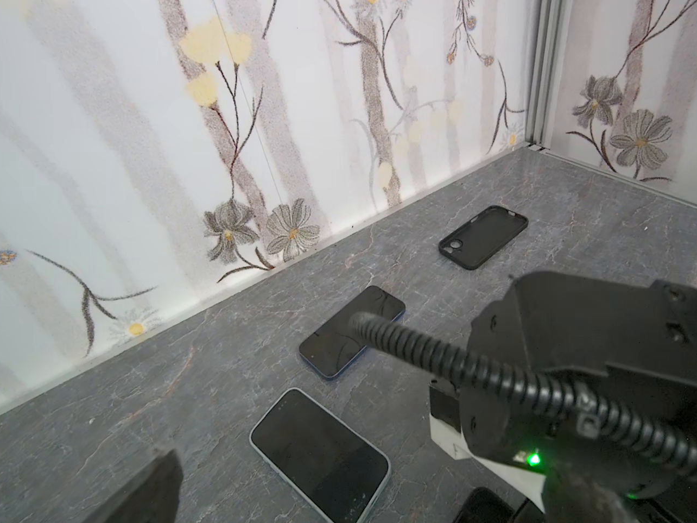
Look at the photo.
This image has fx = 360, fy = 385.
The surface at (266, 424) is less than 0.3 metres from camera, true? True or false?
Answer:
false
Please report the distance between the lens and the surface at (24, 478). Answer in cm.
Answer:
43.0 centimetres or so.
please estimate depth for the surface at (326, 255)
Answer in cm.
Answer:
62.9 centimetres or so.
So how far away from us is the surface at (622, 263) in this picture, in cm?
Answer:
Roughly 49.0 centimetres.
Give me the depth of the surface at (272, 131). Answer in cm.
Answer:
It's roughly 57.0 centimetres from the lens.
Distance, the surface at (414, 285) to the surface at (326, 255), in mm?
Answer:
approx 170 millimetres
